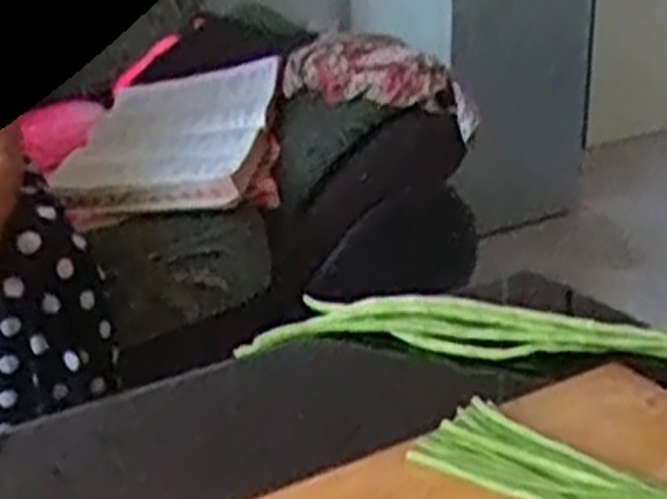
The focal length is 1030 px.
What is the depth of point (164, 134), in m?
1.31
